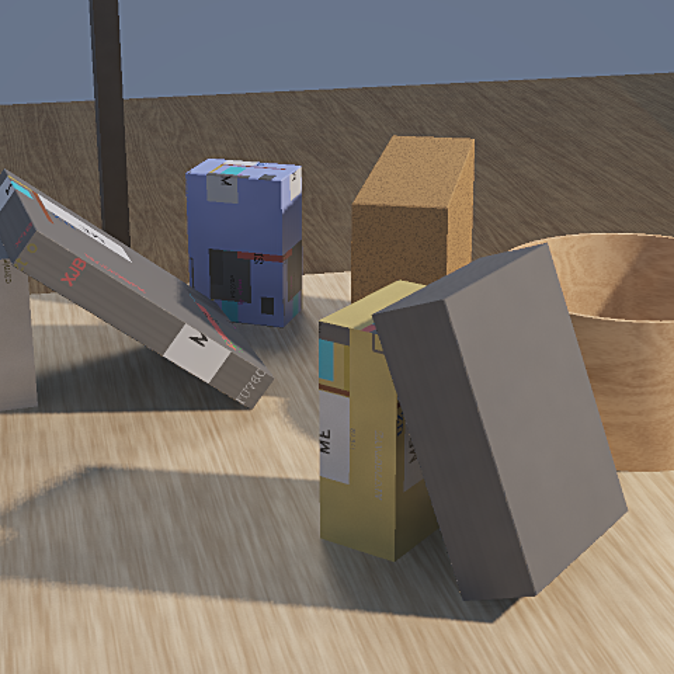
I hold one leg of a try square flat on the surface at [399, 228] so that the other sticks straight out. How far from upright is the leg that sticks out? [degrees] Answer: 90
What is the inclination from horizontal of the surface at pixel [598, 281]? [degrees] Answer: 86
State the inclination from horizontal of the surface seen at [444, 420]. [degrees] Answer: 90
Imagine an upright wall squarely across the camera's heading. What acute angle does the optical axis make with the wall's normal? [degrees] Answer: 21
